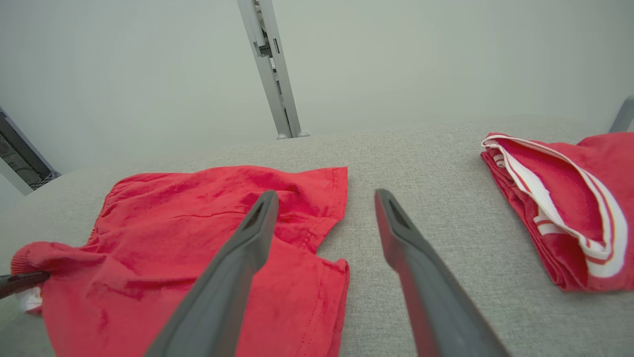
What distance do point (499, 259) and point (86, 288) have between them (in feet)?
1.110

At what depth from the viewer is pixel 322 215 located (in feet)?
0.772

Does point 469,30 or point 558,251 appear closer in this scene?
point 558,251

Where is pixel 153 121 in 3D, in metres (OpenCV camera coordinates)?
(-0.537, -0.185, 0.804)

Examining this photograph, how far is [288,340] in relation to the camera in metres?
0.153

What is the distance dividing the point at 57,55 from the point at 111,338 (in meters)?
0.958

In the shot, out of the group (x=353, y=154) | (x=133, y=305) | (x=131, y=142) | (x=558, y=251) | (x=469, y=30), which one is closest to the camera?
(x=558, y=251)

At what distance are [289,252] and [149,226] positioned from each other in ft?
0.464

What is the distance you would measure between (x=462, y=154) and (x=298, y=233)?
0.750 feet

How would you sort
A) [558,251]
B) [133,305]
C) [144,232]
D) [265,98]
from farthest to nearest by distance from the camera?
[265,98] → [144,232] → [133,305] → [558,251]

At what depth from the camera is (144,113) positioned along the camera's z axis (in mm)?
788

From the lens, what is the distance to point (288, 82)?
68.2 centimetres

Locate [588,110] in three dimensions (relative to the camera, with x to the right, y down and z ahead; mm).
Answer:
(763, -187, 641)

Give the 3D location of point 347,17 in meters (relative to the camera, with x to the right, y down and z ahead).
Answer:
(0.077, -0.383, 0.579)

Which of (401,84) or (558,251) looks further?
(401,84)

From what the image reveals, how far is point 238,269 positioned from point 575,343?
0.206 metres

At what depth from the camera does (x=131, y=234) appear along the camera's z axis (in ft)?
0.753

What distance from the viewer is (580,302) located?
153mm

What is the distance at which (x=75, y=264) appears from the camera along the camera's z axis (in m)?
0.219

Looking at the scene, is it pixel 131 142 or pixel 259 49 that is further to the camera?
pixel 131 142

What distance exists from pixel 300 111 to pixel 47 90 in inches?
34.01

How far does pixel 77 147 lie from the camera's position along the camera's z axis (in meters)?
0.903

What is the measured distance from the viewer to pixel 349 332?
0.166 meters
